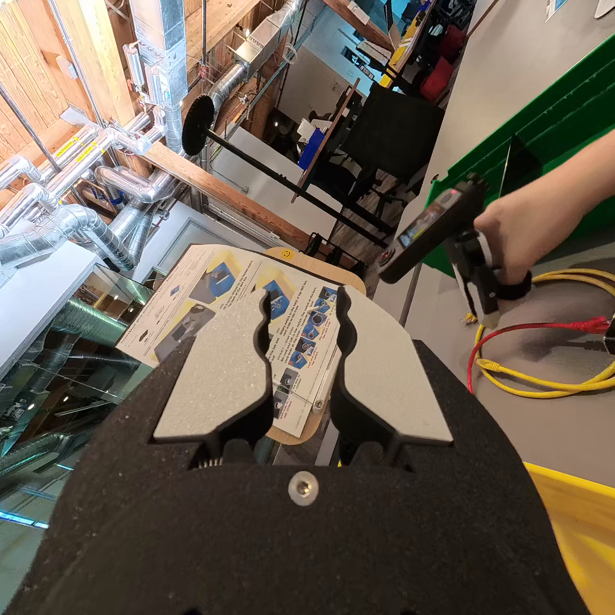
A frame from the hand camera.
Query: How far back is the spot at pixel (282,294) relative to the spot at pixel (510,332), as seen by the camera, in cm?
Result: 16.1 cm.
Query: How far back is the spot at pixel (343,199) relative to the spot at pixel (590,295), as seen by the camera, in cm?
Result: 238.9 cm.
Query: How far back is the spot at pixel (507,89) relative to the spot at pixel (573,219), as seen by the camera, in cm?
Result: 50.2 cm.
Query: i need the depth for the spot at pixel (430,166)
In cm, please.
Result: 96.3 cm.
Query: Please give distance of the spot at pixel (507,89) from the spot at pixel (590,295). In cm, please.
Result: 79.6 cm.
